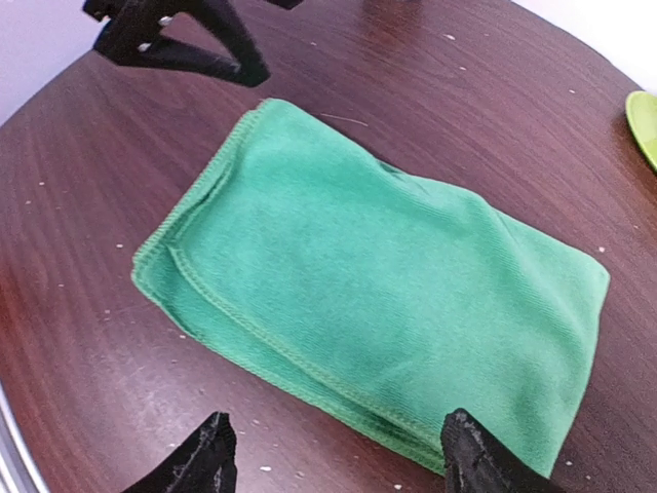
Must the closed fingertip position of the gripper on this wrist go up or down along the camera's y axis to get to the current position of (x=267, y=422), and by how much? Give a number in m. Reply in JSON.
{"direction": "down", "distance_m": 0.043}

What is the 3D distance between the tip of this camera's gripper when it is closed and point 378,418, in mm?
78

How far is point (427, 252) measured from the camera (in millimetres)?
192

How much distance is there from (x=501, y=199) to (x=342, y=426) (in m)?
0.18

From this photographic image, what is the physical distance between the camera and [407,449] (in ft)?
0.51

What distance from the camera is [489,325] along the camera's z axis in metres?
0.17

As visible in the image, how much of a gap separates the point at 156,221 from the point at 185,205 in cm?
3.8

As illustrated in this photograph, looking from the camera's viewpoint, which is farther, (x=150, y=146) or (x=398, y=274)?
(x=150, y=146)

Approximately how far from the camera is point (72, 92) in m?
0.30

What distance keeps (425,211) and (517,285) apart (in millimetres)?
70

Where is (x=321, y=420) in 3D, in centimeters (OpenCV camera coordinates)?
(-0.6, 9.5, 17.2)

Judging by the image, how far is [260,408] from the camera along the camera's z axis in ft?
0.57

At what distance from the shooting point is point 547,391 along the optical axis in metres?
0.15

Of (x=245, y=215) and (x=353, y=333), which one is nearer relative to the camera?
(x=353, y=333)

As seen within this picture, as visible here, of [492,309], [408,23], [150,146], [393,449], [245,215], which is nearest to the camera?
[393,449]

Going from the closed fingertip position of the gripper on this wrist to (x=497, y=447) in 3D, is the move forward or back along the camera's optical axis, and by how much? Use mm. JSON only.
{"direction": "back", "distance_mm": 26}

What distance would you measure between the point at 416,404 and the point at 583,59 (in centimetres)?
42.3

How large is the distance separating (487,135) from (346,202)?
135 millimetres

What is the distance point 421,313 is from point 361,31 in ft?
0.93

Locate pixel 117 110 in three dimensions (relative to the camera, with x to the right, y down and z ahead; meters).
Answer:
(-0.211, -0.131, 0.277)

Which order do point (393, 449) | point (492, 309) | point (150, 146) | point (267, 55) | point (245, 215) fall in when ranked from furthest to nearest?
point (267, 55) > point (150, 146) > point (245, 215) > point (492, 309) > point (393, 449)

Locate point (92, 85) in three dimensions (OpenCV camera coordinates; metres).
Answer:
(-0.273, -0.180, 0.301)

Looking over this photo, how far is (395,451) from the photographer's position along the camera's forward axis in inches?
6.15

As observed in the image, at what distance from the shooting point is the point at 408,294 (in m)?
0.18

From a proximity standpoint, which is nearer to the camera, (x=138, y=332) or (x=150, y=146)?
(x=138, y=332)

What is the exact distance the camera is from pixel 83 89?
300mm

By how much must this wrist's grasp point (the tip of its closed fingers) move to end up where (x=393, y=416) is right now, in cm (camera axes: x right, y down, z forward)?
(2.8, 3.0, 6.3)
